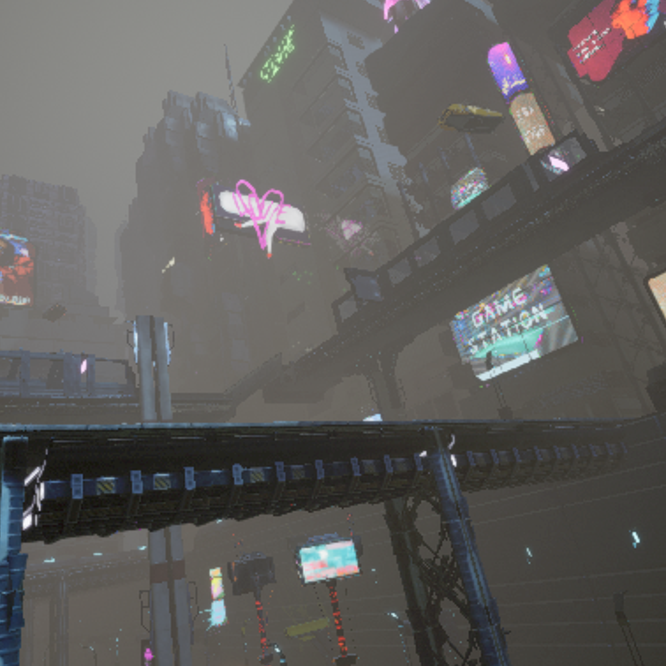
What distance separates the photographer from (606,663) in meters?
28.0

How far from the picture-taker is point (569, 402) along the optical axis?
4130 cm

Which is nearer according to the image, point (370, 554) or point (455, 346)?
point (370, 554)

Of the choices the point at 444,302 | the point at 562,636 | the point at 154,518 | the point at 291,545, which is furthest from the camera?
the point at 291,545

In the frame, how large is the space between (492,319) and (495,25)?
3004cm

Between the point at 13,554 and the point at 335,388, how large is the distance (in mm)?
57583

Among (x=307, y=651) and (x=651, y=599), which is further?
(x=307, y=651)

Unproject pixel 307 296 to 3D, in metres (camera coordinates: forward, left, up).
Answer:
(73.89, 3.58, 4.89)

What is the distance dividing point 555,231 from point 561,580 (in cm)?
1837

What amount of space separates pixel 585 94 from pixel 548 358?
18752mm

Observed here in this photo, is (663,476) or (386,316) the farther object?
(386,316)

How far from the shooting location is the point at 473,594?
18.1 metres

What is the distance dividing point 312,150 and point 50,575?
58839 mm

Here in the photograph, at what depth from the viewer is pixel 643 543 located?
1072 inches

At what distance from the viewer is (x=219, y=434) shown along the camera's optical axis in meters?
15.3

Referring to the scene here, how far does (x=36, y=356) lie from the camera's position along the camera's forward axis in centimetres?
3630

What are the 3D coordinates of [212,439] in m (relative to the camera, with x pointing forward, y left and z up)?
(14.57, 3.17, -2.73)

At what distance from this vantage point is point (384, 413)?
44.1m

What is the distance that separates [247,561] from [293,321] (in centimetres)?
4912

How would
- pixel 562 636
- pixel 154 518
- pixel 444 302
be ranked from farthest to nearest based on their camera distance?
pixel 444 302
pixel 562 636
pixel 154 518

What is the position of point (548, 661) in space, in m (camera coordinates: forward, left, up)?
(30.07, -10.45, -16.07)

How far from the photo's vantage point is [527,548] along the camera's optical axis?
3136cm

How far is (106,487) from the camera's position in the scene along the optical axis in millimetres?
12579
